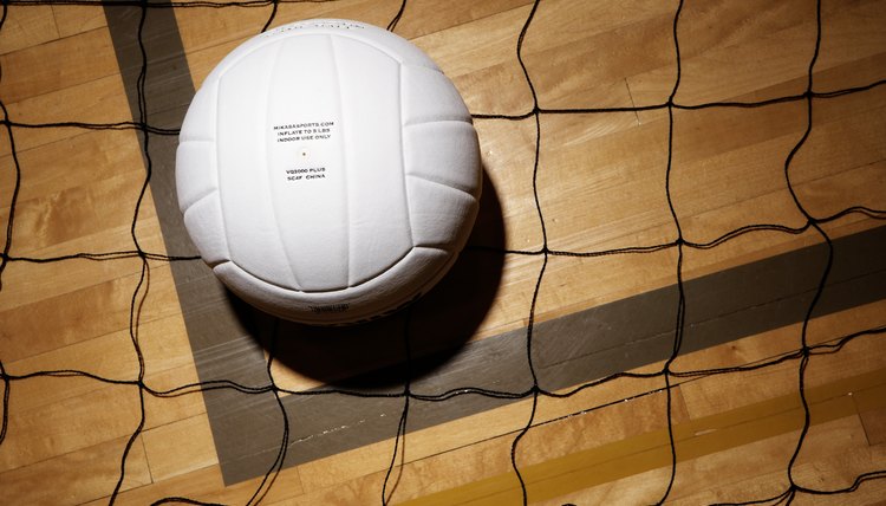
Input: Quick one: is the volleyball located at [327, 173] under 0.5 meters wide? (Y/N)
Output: Y
